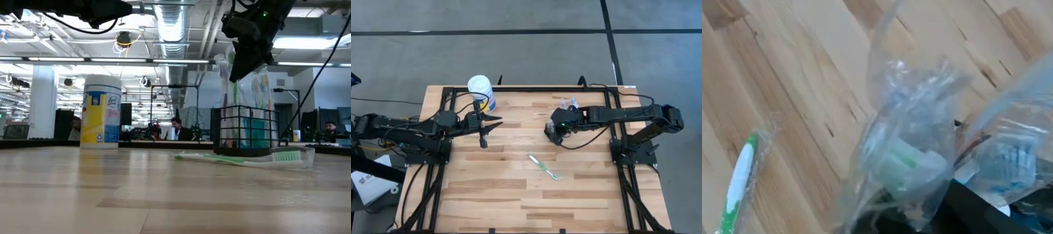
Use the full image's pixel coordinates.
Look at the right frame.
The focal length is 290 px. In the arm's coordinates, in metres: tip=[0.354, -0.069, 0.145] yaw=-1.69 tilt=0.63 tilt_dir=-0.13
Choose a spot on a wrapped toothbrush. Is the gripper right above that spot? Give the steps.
Wrapped toothbrush: at (906, 161)
Spot straight below the gripper: (903, 196)
Error right in the image ≈ -0.007 m
Error up in the image ≈ 0.002 m
Image right, in the arm's axes = (cos(yaw), sin(yaw)) = (cos(-1.69), sin(-1.69)) = (-0.119, -0.993)
Image up, in the arm's axes = (-sin(yaw), cos(yaw)) = (0.993, -0.119)
Move = error right × image right + error up × image up = -0.007 × (-0.119, -0.993) + 0.002 × (0.993, -0.119) = (0.003, 0.007) m
Goal = tip + move = (0.354, -0.069) + (0.003, 0.007) = (0.357, -0.062) m
Distance to move = √(0.003² + 0.007²) = 0.008 m
Lined up (within 0.02 m)? 0.008 < 0.02, so yes
